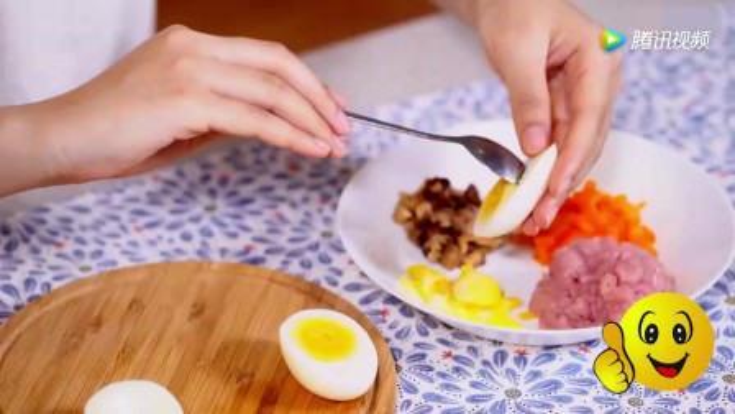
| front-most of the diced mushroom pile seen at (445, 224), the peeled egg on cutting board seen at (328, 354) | The peeled egg on cutting board |
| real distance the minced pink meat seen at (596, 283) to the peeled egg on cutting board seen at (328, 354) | 152 millimeters |
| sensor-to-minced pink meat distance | 870 millimeters |
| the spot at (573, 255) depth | 882 millimeters |
